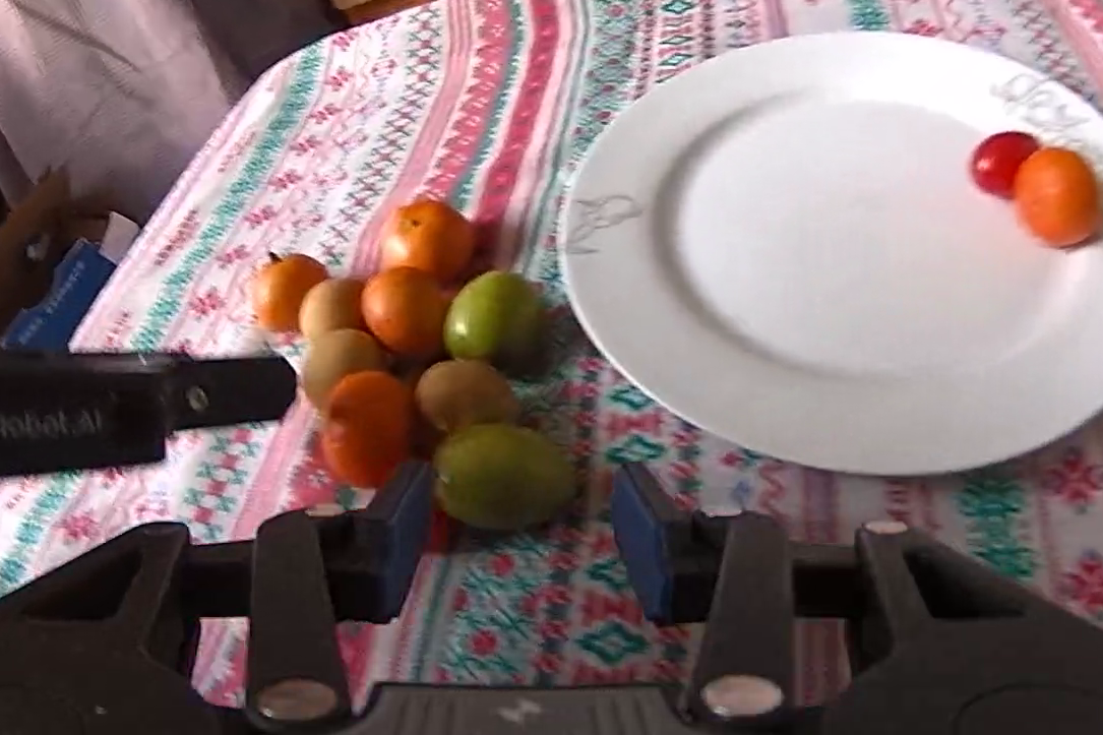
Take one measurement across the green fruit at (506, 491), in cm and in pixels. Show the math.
True size ~ 2.7 cm
Opposite edges: (501, 424), (509, 530)
Apparent size = sqrt((509 - 501)**2 + (530 - 424)**2) = 106 px
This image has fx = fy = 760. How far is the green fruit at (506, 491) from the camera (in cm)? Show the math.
Distance = focal length * true size / apparent size = 760 * 2.7 / 106 = 19.4 cm
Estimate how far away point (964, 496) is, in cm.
15.8
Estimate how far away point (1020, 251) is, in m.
0.198
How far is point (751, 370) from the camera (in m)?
0.196
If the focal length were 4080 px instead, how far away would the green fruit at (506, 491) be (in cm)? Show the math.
Distance = focal length * true size / apparent size = 4080 * 2.7 / 106 = 103.9 cm
